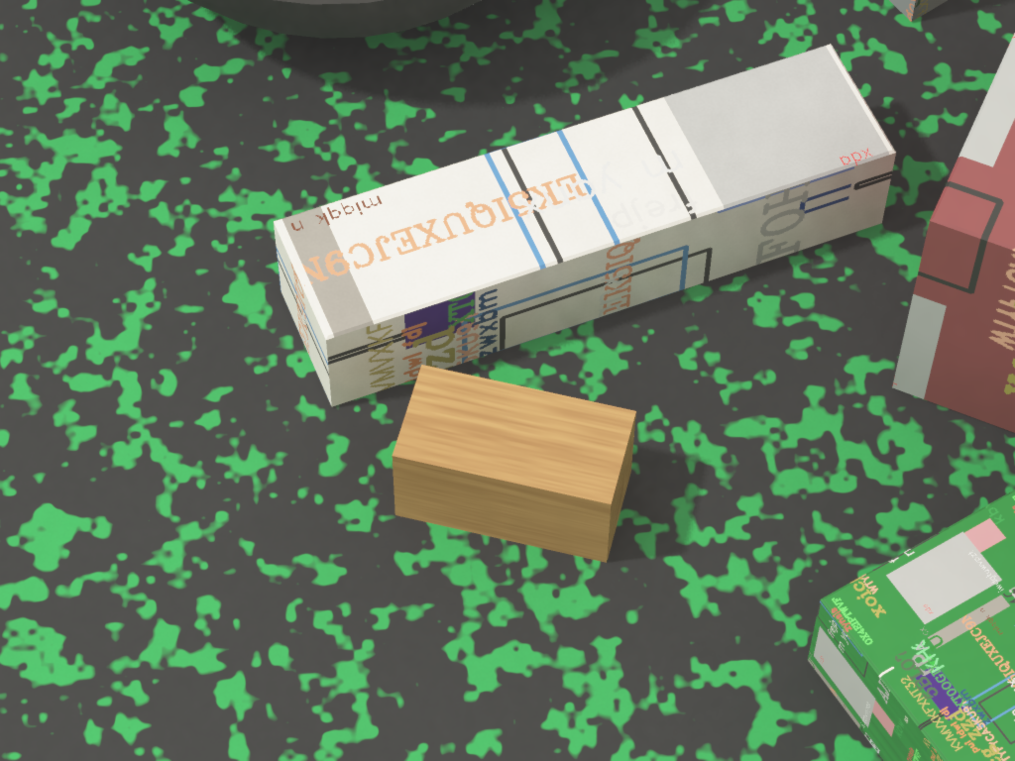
Prompt: What's the range from the camera to the box @ (582, 222)? Answer in a sentence.
Response: Judging by eye, the box @ (582, 222) is 820mm from the camera.

Prompt: So how far is pixel (350, 292) from pixel (841, 150)? Answer in a sentence.
Response: The Euclidean distance from pixel (350, 292) to pixel (841, 150) measures 152mm.

Prompt: Estimate the distance between the camera and the block @ (513, 463). Answer in a sentence.
Response: The block @ (513, 463) lies at roughly 781mm from the camera.

Prompt: dist the block @ (513, 463) to pixel (429, 473)? Answer in a sentence.
Response: Measured point to point, the block @ (513, 463) and pixel (429, 473) are 24mm apart.

